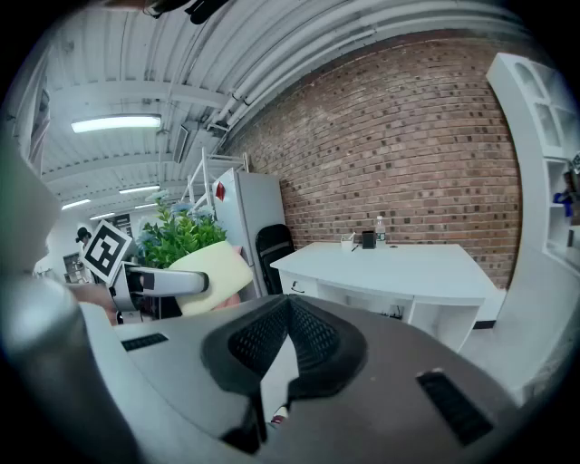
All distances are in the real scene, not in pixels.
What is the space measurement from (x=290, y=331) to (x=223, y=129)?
248.6 centimetres

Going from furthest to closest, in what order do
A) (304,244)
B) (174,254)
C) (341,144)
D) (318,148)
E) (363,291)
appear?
(304,244), (318,148), (341,144), (363,291), (174,254)

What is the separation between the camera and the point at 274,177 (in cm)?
139.7

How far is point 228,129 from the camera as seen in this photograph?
1.72 metres

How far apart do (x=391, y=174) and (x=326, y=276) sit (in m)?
0.85

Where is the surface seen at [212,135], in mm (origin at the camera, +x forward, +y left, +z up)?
(1827, 1294, 1542)

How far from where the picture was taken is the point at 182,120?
4.809ft

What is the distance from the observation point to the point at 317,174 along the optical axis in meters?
1.21

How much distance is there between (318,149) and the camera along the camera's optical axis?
1144 millimetres

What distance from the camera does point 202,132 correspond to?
5.547 feet

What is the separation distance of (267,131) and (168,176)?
3.91 m

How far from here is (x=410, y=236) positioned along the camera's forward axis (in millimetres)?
809

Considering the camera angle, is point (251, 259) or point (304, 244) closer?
point (251, 259)

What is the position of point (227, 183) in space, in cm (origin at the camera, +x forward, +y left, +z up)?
(109.9, 54.6, 39.3)

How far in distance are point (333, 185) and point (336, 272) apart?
760mm

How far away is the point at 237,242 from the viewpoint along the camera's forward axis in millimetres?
1185

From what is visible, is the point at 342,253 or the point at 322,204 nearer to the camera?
the point at 342,253

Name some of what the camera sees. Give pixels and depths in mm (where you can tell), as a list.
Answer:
- brick wall (408, 137)
- bottle (381, 229): 824 mm
